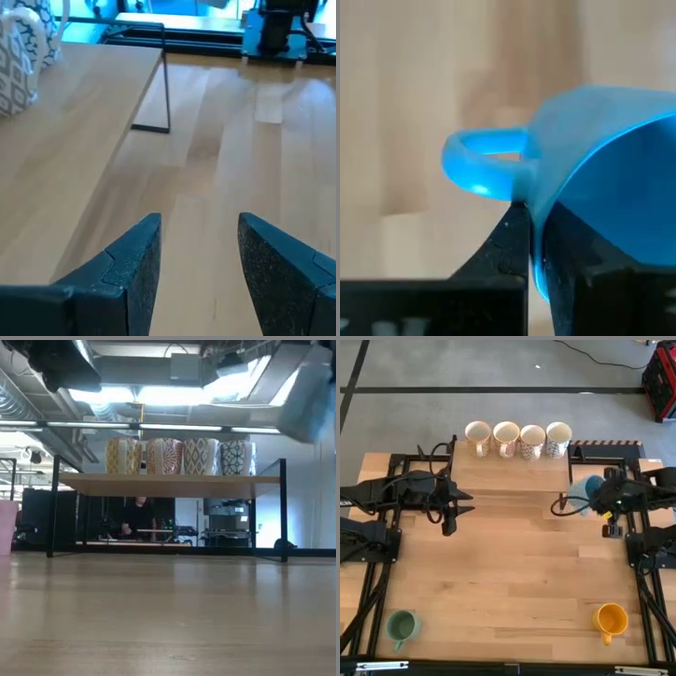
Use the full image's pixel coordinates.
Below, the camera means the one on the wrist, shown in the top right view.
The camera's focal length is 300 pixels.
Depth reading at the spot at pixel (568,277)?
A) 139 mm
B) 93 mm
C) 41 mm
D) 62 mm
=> D
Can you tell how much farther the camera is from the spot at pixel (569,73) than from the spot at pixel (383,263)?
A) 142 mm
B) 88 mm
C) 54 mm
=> B
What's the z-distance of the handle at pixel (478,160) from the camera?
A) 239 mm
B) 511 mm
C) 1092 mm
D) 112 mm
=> D
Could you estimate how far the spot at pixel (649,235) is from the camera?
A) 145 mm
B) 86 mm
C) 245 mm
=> A
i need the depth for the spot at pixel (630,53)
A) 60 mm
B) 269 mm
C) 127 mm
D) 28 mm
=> B
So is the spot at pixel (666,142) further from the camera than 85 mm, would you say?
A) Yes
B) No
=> A
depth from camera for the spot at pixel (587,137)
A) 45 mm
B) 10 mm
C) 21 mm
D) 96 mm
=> D
